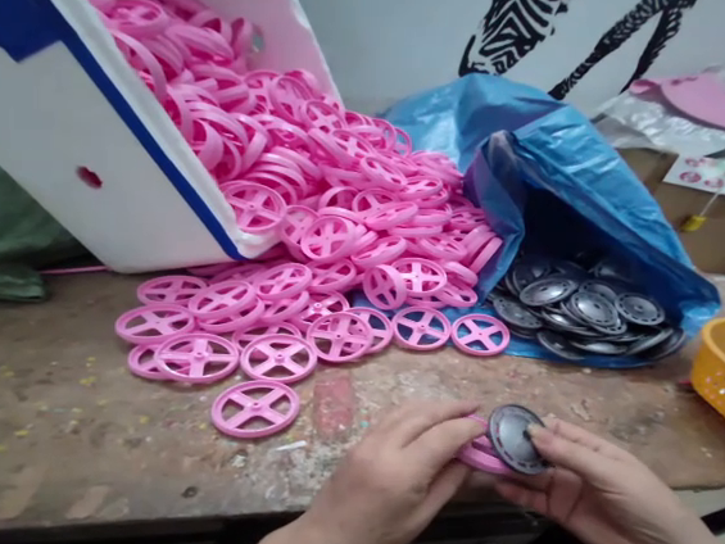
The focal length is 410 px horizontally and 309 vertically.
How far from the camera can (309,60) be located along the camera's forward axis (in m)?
0.665

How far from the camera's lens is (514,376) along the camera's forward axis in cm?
37.9

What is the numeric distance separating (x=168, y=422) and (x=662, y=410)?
445 mm

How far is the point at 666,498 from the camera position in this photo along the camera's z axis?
0.180 meters

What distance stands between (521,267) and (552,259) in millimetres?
50

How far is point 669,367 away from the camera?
0.400 meters

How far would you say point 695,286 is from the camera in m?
0.410

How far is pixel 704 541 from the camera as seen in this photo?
0.528ft

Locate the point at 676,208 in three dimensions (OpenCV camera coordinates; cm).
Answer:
(76.0, -20.6, 94.1)

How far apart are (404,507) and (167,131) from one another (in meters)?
0.403

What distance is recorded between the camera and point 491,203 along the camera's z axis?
0.463 m

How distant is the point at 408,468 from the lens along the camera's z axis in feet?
0.622

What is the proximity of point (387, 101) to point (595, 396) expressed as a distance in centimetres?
113.7

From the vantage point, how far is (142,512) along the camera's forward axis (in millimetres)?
246

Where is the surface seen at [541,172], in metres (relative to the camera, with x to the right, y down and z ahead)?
(0.188, -0.134, 0.433)

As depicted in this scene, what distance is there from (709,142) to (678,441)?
0.940m

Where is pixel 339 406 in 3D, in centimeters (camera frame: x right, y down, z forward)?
(-2.0, 15.5, 33.9)

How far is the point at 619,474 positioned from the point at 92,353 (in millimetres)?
444
